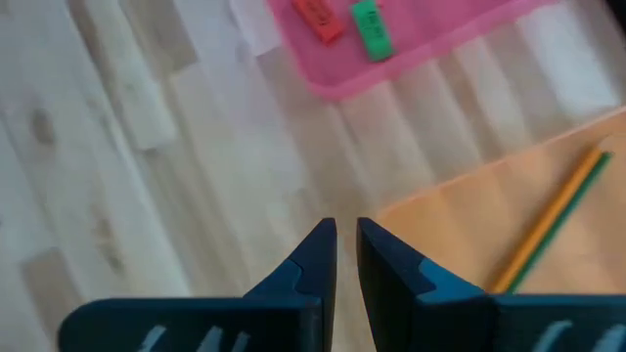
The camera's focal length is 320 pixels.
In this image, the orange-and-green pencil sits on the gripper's right.
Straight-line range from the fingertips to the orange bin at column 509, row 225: 0.204 m.
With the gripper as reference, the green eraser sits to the right.
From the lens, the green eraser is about 0.256 m away.
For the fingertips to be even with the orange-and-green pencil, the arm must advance 0.126 m.
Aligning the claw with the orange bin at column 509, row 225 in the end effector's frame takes 0.142 m to the right and 0.070 m down.
